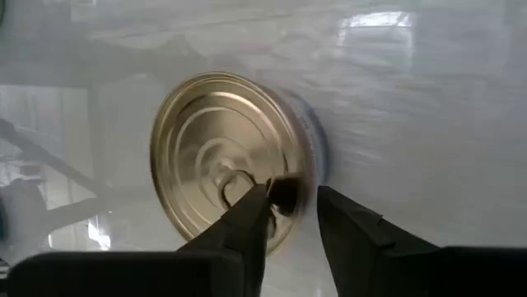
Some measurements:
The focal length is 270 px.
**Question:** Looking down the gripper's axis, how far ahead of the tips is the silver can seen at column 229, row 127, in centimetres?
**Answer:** 1.6

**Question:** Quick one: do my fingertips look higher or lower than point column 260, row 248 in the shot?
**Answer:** higher

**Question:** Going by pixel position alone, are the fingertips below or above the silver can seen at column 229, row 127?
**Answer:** below

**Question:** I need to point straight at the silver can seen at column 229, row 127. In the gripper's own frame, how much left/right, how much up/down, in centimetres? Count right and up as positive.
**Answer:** (-2.7, 2.4)

